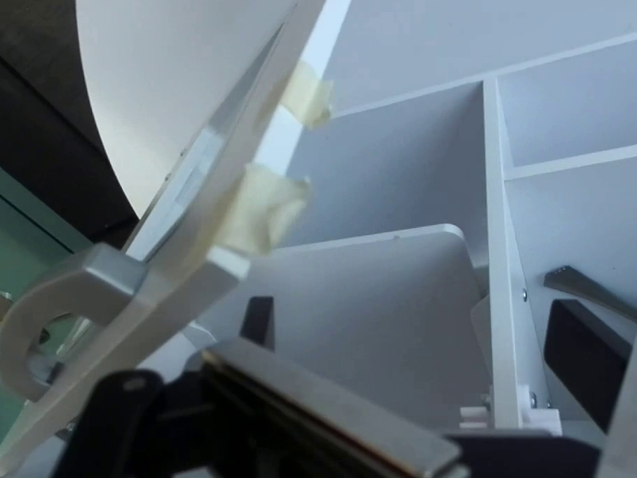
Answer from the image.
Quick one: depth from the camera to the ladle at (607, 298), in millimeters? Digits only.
318
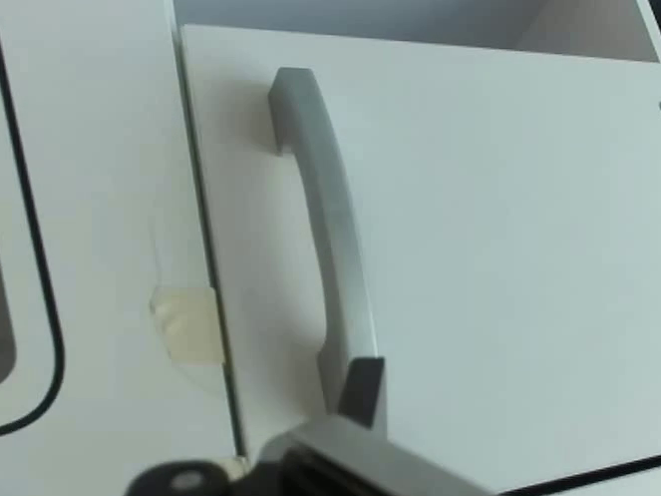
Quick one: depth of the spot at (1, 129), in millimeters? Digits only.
245
